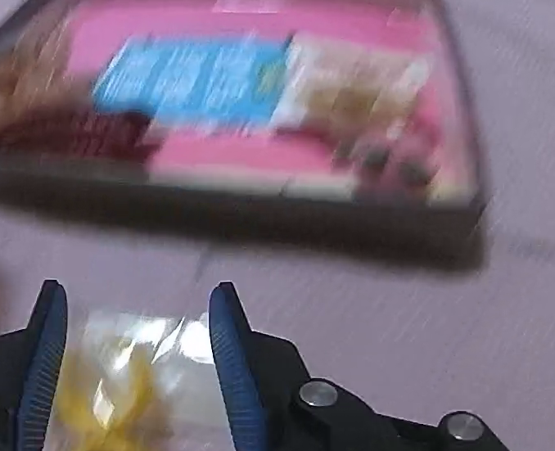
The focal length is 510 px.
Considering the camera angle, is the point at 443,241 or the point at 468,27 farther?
the point at 468,27

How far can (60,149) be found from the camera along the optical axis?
23.7 cm

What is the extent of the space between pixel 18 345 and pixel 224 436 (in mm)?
112

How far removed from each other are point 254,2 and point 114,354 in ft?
0.936

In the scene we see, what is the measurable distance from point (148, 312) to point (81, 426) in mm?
57

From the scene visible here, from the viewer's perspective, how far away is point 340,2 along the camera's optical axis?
1.162ft

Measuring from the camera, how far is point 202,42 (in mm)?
330

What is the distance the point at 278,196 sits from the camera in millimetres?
201

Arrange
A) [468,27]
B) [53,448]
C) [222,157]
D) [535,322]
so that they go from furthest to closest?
[468,27] > [222,157] > [535,322] > [53,448]

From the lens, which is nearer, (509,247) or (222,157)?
(509,247)

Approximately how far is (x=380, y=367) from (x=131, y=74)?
0.236 metres

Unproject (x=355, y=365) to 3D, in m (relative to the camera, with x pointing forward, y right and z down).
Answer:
(0.195, 0.033, 0.055)

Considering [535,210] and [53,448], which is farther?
[535,210]

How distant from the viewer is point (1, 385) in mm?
75

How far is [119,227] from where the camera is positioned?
0.231 m

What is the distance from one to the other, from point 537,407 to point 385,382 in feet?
0.227

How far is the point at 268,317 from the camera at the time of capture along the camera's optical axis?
206 millimetres

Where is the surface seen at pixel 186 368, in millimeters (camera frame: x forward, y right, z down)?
(191, -34, 57)

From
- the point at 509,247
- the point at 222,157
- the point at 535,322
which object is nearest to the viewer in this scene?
the point at 535,322

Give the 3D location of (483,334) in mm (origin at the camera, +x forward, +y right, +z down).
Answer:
(200, 90, 47)

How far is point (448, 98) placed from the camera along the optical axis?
0.881 feet

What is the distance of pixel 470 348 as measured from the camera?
0.197 metres

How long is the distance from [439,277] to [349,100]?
0.093 meters
